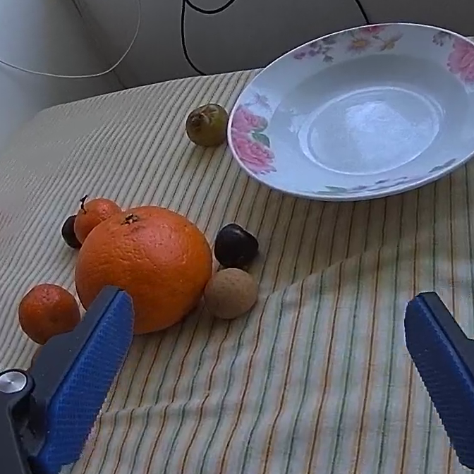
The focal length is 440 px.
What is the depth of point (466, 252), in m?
0.196
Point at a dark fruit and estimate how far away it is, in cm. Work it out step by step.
Position in the image: (236, 247)
Endpoints: (218, 231), (249, 262)
Apparent span = sqrt((249 - 218)^2 + (262 - 231)^2) = 44 px
True span ≈ 2.4 cm
Distance = focal length * true span / apparent span = 440 * 2.4 / 44 = 24.0 cm
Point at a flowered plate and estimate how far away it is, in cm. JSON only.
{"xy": [362, 113], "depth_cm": 29.2}
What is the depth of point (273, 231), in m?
0.252
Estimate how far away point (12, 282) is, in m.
0.299
